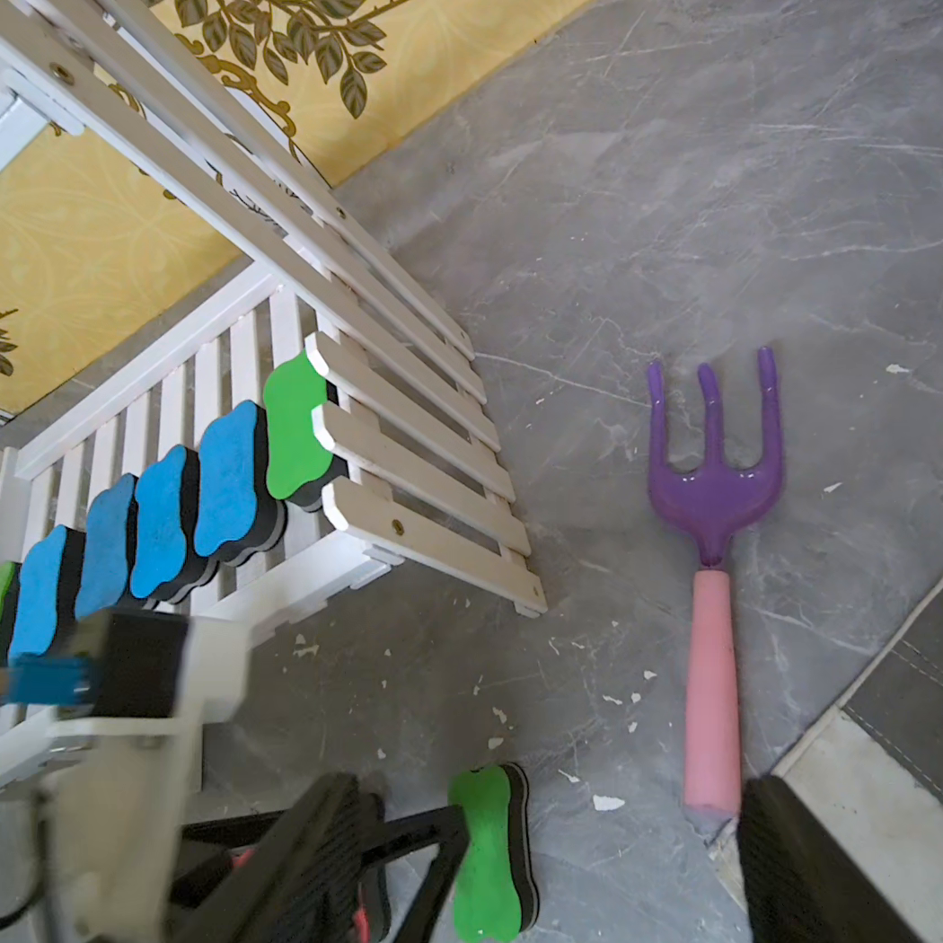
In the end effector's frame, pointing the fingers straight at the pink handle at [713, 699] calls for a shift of 8.0 cm right and 12.9 cm down.
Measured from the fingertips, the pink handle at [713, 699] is 20.8 cm away.
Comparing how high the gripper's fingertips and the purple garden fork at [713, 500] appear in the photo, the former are lower.
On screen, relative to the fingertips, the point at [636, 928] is lower.
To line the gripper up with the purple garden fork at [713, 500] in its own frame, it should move 9.2 cm right and 7.4 cm down.
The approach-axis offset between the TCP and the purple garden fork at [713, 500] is 21.9 cm.
